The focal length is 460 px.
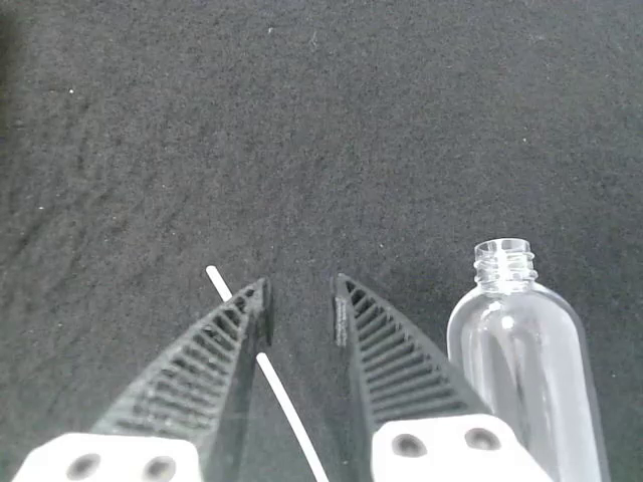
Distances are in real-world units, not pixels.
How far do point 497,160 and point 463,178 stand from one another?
1.7cm

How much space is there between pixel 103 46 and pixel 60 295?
0.115 meters

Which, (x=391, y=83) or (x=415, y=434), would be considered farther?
(x=391, y=83)

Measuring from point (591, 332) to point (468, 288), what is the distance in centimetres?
4.7

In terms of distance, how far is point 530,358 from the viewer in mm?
124

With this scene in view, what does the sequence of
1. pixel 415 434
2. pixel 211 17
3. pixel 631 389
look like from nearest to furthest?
pixel 415 434
pixel 631 389
pixel 211 17

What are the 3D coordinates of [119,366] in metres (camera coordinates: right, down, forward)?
(-0.071, 0.047, 0.165)

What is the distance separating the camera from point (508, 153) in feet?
0.638

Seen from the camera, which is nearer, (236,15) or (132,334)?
(132,334)

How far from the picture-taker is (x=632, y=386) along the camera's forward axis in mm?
165

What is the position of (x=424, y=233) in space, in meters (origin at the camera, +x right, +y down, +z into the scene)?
(0.044, -0.001, 0.183)

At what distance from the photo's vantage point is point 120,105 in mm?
199

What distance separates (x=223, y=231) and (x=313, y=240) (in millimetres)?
36

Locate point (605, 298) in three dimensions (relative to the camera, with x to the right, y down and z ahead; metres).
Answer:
(0.111, 0.024, 0.176)

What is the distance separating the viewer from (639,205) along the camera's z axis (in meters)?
0.188

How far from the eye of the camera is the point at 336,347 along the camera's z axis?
0.169 meters

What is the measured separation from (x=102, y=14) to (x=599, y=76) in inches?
9.12

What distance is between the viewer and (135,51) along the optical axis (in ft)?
0.683

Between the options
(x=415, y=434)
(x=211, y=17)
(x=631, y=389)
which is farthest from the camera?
(x=211, y=17)

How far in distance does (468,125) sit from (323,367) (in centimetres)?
12.0

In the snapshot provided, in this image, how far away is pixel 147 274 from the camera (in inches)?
6.92

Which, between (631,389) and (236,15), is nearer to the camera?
(631,389)

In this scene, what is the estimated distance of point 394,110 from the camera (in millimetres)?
201
